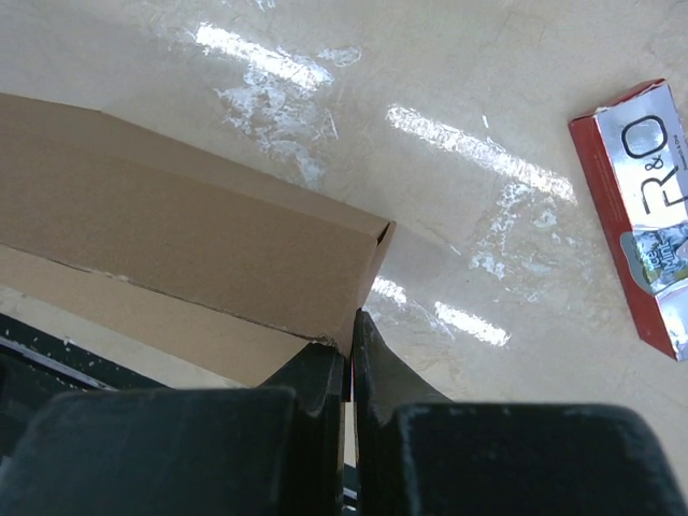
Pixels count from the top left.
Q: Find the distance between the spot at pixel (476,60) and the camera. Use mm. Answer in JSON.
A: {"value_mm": 303}
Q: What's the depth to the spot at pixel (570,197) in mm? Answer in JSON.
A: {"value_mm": 318}
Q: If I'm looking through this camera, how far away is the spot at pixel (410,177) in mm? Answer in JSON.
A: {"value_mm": 328}
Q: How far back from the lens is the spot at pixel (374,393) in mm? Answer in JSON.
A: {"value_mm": 74}
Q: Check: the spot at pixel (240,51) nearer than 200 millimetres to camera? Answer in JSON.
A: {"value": false}
